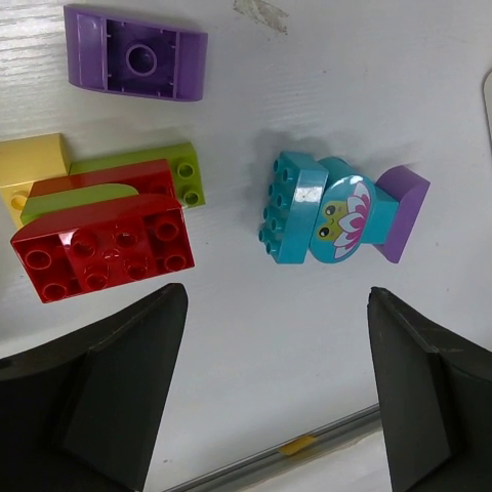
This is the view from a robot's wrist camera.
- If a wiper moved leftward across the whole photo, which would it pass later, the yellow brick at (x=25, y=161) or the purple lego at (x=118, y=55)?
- The yellow brick
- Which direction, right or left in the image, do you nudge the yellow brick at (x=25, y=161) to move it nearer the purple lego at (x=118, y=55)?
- Right
